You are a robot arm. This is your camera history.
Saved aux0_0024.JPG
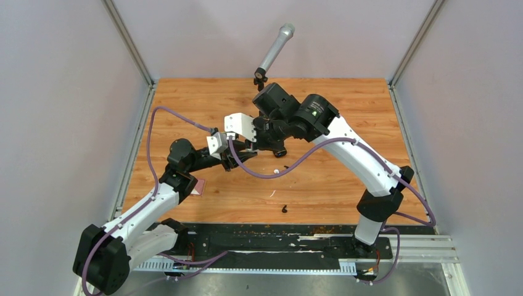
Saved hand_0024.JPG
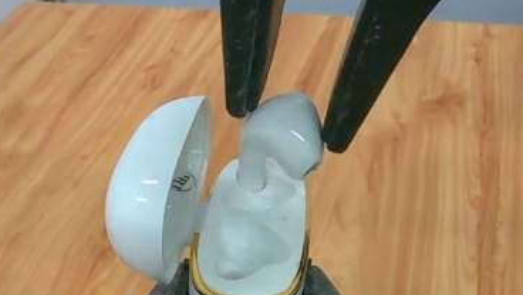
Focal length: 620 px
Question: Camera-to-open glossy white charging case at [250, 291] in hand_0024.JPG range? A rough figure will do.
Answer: 11 cm

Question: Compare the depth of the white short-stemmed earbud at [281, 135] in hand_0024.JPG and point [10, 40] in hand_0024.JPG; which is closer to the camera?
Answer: the white short-stemmed earbud at [281, 135] in hand_0024.JPG

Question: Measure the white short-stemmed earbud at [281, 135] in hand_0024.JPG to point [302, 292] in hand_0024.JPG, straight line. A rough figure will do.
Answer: 3 cm

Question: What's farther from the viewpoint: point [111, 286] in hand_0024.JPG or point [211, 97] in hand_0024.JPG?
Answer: point [211, 97] in hand_0024.JPG

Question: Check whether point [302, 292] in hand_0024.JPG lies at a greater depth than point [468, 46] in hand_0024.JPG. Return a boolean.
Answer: false

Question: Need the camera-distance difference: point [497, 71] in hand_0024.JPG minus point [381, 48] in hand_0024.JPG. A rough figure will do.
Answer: 54 cm

